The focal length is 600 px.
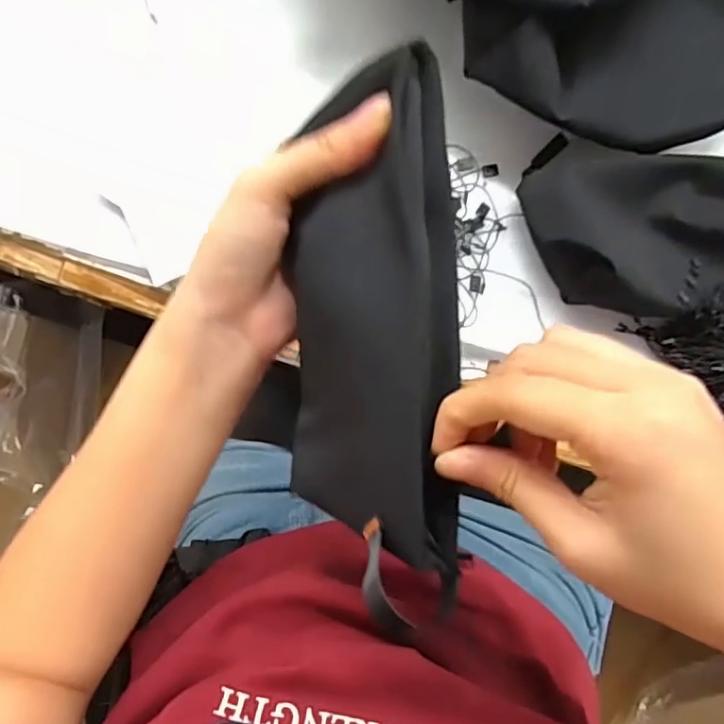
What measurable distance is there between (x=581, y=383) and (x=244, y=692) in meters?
0.205

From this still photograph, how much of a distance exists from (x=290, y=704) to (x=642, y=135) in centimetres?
37.7

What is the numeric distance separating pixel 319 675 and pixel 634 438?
0.587 feet

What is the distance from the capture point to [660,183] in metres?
0.400

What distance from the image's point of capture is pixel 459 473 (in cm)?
21.8

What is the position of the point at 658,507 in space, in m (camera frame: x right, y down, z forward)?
(0.087, 0.044, 0.175)

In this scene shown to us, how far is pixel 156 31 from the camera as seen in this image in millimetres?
444

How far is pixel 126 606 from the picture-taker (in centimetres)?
29.7

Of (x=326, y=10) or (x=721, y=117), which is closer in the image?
(x=721, y=117)

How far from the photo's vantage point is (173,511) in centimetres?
29.9

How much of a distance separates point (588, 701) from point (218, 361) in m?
0.304

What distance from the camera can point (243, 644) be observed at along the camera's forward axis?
292mm

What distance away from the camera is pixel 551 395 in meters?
0.190

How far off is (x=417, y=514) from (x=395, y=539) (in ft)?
0.056

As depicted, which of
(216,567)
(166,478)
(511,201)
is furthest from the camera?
(511,201)

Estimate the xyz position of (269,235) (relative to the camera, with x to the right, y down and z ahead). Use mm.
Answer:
(-39, -50, 262)

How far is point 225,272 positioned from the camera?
26.2cm

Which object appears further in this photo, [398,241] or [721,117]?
[721,117]

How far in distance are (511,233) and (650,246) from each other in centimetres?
8.4

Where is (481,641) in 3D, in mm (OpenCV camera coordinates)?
(62, 145, 293)

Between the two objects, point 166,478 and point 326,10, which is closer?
point 166,478

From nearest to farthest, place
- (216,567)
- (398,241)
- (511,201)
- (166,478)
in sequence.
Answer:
1. (398,241)
2. (166,478)
3. (216,567)
4. (511,201)

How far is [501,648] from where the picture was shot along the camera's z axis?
0.976 feet
